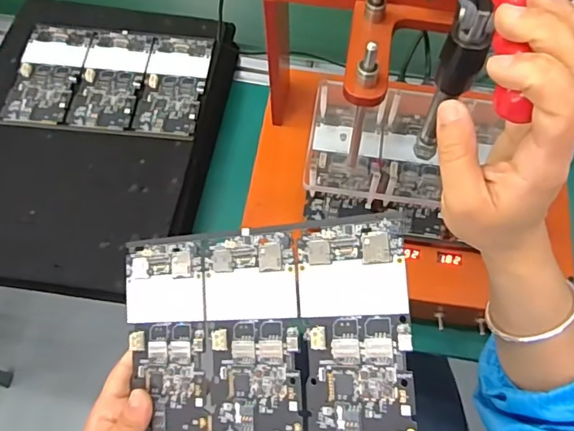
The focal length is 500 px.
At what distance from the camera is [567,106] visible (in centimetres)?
19.3

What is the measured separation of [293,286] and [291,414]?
78 mm

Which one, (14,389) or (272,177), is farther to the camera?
(14,389)

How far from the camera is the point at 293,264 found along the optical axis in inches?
12.40

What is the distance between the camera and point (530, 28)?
0.203m

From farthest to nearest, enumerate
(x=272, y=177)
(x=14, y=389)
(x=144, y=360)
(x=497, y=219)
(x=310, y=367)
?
(x=14, y=389), (x=272, y=177), (x=144, y=360), (x=310, y=367), (x=497, y=219)

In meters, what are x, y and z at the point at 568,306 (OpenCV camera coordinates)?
(0.178, 0.057, 0.303)

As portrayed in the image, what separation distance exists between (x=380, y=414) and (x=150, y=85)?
0.441 meters

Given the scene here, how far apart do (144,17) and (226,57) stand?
0.110 meters

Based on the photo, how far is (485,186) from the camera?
0.241 m

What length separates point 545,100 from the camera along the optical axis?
19.4 cm

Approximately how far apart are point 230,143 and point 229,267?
0.955 feet

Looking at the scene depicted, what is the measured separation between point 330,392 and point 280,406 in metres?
0.035

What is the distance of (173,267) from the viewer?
35.7cm

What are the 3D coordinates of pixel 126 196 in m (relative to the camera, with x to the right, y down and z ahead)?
(-0.159, -0.018, 0.513)

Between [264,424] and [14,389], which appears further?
[14,389]

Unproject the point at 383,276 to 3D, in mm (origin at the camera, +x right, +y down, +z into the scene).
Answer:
(57, 36, 288)

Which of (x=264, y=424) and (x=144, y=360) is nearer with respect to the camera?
(x=264, y=424)

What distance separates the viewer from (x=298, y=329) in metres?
0.308

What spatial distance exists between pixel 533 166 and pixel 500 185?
21mm

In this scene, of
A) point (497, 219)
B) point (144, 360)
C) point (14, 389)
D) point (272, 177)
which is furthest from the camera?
point (14, 389)

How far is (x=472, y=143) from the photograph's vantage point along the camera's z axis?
239 mm

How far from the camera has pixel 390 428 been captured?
0.276 metres
